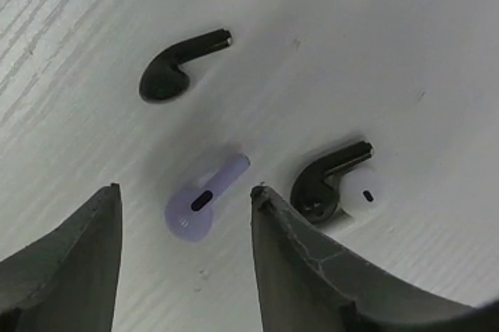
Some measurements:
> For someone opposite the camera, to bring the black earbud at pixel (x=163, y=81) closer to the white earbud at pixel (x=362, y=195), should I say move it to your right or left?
left
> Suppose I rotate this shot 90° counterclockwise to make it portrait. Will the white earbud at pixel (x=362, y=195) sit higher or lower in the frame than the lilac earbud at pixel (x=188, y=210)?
higher
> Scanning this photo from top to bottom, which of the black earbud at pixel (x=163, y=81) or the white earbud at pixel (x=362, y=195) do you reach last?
the white earbud
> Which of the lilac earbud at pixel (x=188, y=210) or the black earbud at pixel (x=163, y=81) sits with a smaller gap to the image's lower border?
the lilac earbud
